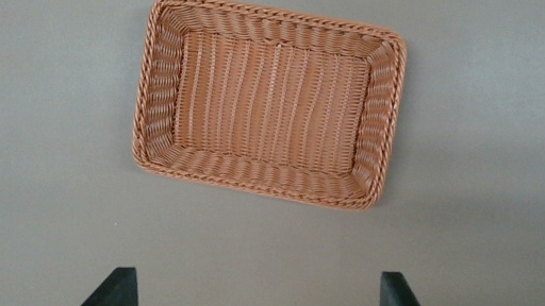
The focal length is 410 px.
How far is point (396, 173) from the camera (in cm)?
60.7
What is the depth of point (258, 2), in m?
0.595
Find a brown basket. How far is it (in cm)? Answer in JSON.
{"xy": [264, 101], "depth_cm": 60.7}
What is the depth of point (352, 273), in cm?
62.2
